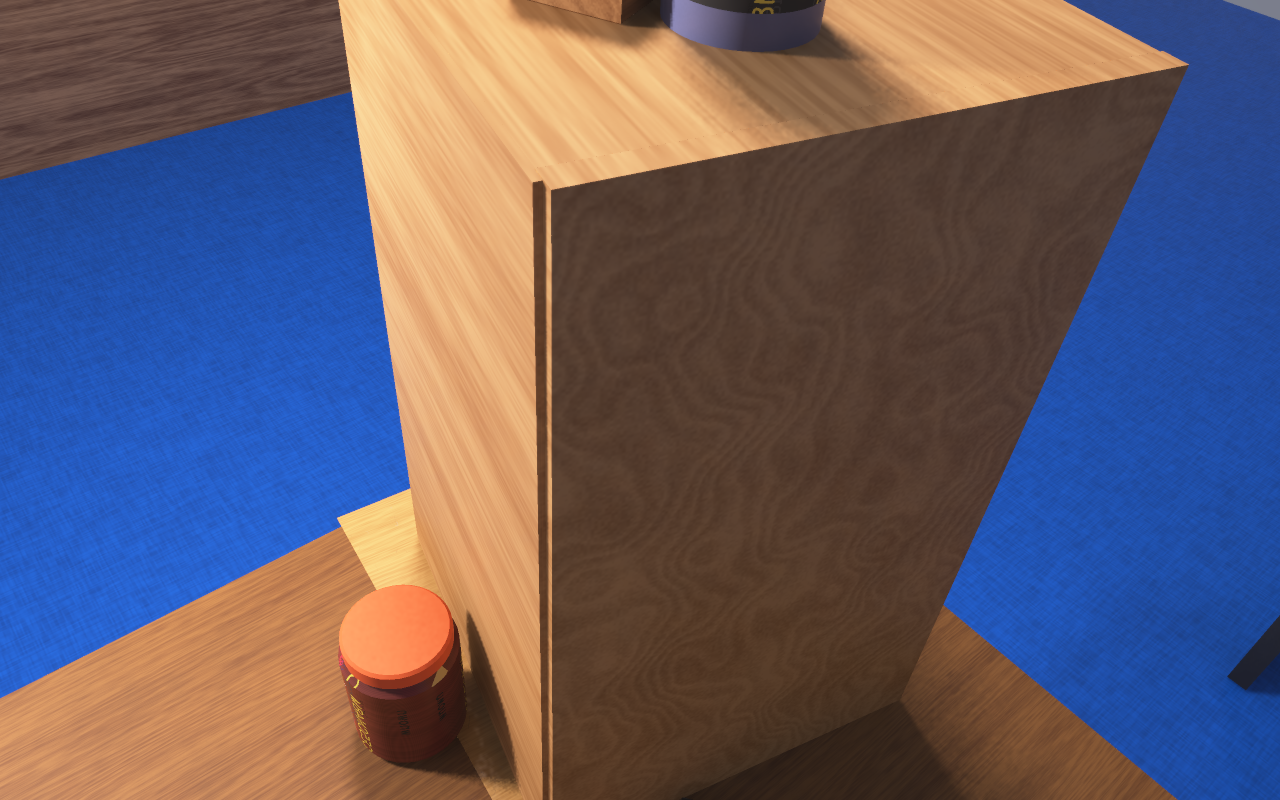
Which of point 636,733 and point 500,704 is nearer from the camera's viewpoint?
point 636,733

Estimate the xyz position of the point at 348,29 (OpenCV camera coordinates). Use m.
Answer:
(-0.153, -0.194, 0.517)

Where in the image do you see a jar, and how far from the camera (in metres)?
(403, 672), 0.612 metres

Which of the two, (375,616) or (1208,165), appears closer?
(375,616)

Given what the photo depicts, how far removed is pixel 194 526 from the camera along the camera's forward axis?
190.5cm

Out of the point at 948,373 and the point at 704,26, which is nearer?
the point at 704,26

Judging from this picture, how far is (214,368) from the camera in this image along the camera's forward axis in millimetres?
2233

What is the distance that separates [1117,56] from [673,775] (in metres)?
0.484

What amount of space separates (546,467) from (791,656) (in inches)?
10.92

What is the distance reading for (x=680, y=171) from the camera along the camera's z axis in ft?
1.057

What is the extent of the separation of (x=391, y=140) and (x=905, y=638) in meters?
0.454

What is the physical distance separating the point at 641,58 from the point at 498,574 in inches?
11.20

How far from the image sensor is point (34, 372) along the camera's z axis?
2.189 metres

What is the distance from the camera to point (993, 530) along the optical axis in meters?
2.018

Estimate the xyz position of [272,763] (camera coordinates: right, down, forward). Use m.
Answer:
(-0.251, 0.249, 0.676)

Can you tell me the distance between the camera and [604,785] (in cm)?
60.5

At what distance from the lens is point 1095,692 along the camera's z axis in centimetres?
175.5

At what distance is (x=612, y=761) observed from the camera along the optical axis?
58.8 centimetres
